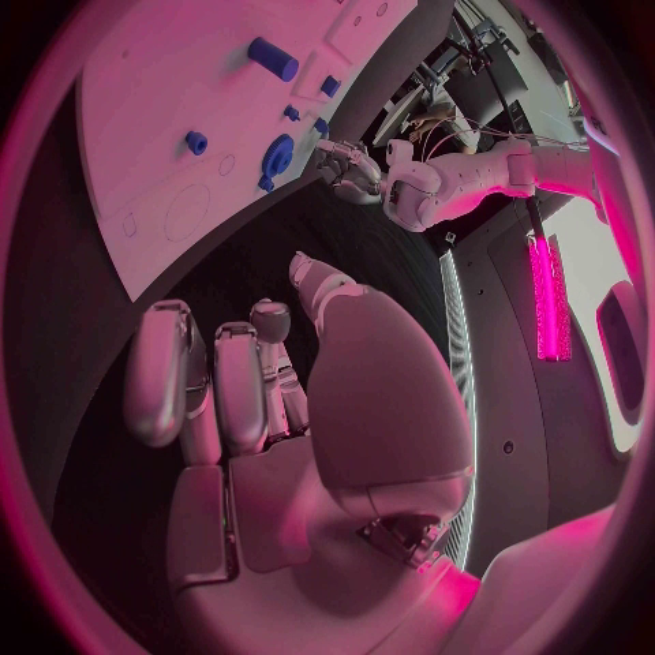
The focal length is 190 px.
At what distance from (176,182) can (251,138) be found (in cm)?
10.0

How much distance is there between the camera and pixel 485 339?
126.5cm

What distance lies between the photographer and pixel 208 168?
0.455 ft

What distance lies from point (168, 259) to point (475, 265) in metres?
2.713

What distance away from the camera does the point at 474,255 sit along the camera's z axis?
6.127 feet

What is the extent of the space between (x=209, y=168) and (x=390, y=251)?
1.673 metres

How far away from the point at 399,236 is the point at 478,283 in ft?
3.414

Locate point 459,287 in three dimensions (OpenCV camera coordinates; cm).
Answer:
(165.9, -39.6, 184.5)

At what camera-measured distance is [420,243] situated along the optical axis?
2.086 meters

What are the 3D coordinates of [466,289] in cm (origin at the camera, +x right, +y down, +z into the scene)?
(166.9, -35.4, 173.4)

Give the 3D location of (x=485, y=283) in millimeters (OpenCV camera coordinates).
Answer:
(1803, -398, 1537)

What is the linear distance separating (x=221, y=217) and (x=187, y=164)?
0.118 meters

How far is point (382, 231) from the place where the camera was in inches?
62.91

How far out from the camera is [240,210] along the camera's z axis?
0.275 metres

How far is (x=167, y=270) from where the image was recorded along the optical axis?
0.186m

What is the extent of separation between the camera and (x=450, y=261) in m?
2.144

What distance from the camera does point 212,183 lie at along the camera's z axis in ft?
0.525

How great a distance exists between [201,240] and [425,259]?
2355 millimetres
